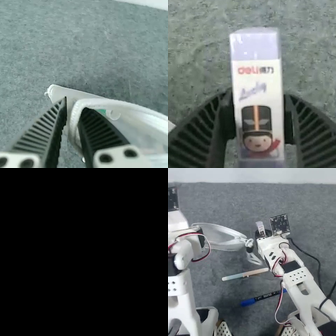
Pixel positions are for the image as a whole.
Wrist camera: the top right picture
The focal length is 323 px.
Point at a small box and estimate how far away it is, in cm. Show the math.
Position in the image: (256, 102)
Endpoints: (235, 118), (284, 115)
Size in pixels = √((284 − 235)² + (118 − 115)²) = 49 px
Actual size ≈ 1.8 cm
Depth = focal length × actual size / size in pixels = 323 × 1.8 / 49 = 11.9 cm
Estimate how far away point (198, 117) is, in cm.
11.1
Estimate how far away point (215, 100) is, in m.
0.12
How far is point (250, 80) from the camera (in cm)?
11.9
